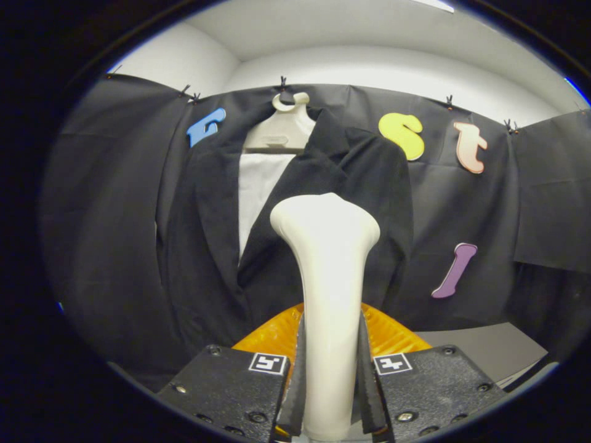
In this photo, of the black jacket at (207, 234) and the point at (454, 317), the more distant one is the point at (454, 317).
Seen from the camera, the white garment steamer at (327, 258) lies at a depth of 118 millimeters.
The distance of the white garment steamer at (327, 258) from the black jacket at (207, 234) is about 202 millimeters.
